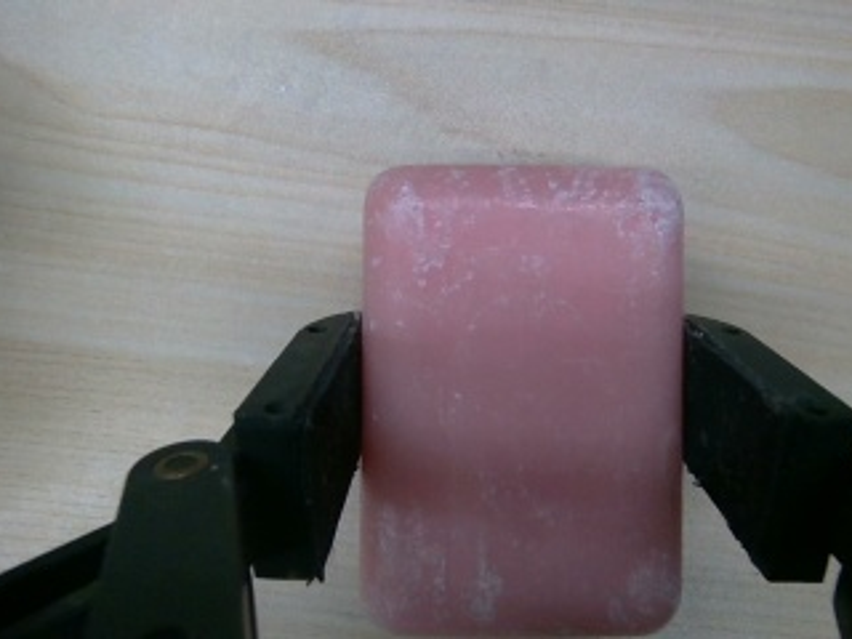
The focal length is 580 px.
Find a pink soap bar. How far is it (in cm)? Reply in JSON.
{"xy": [523, 523], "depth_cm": 8.0}
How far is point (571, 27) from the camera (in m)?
0.121
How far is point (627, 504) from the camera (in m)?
0.080
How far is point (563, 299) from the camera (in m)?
0.081
